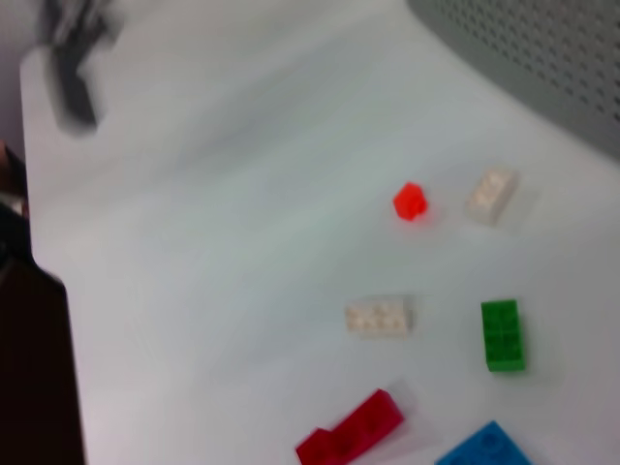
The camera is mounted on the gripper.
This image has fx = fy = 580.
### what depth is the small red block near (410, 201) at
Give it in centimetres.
About 33.4 centimetres

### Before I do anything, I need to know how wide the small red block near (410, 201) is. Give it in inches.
About 0.8 inches

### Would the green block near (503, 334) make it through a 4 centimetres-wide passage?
Yes

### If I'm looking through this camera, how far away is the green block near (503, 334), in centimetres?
About 26.9 centimetres

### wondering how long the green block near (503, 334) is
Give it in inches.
About 1.3 inches

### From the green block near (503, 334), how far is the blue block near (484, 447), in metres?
About 0.051 metres

